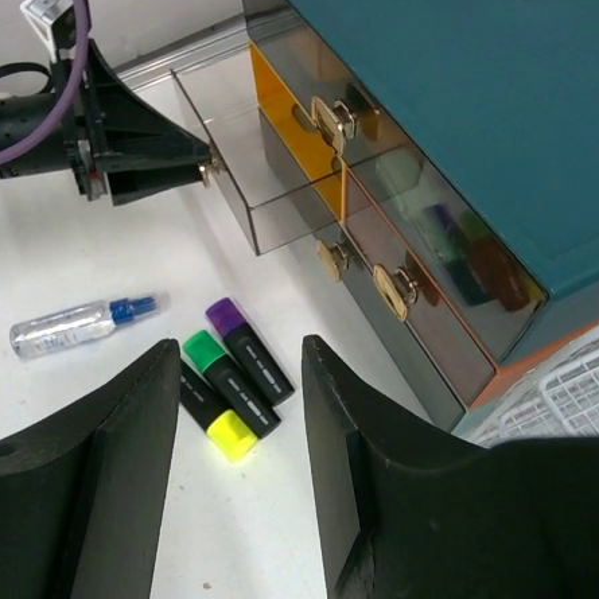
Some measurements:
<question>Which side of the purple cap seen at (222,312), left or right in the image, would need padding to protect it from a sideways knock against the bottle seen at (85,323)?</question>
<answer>left</answer>
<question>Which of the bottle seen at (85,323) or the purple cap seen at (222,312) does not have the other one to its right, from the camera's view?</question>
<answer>the purple cap</answer>
